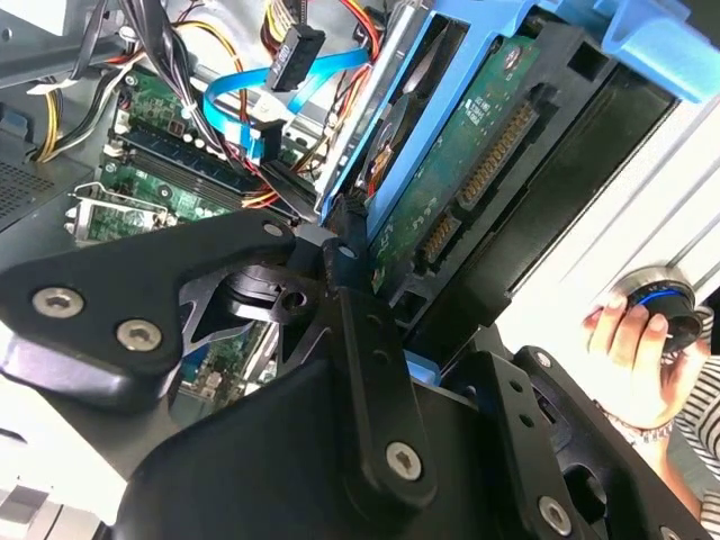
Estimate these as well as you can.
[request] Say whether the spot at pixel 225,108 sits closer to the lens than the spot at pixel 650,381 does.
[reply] Yes
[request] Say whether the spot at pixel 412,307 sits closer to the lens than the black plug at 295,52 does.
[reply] Yes
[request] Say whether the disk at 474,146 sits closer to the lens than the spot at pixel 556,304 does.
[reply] Yes
